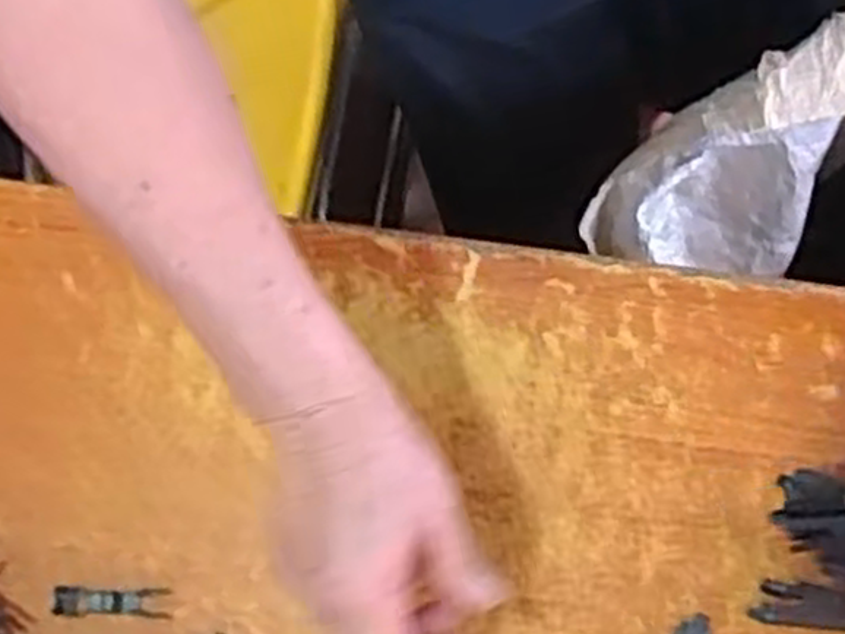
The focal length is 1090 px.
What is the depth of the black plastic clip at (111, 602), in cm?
52.6
